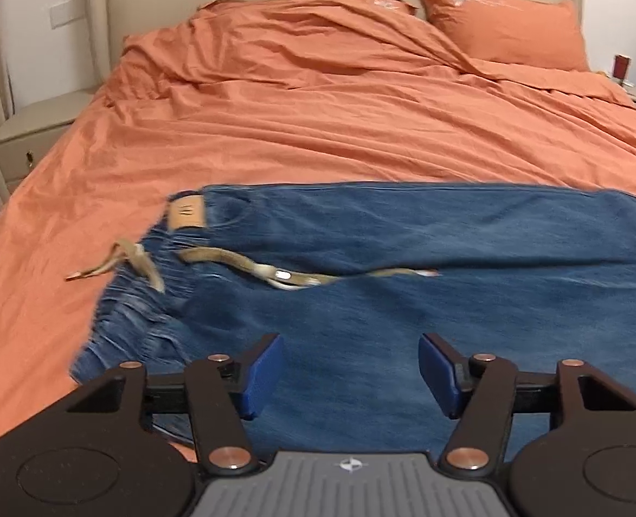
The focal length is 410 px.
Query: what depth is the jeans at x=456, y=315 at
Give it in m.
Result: 0.365
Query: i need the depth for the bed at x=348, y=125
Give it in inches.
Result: 27.9
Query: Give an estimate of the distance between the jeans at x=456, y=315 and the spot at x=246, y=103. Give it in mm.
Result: 638
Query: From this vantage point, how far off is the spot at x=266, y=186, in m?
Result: 0.558
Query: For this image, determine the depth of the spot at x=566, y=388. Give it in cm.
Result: 7.6
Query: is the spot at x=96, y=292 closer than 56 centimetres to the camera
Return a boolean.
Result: true
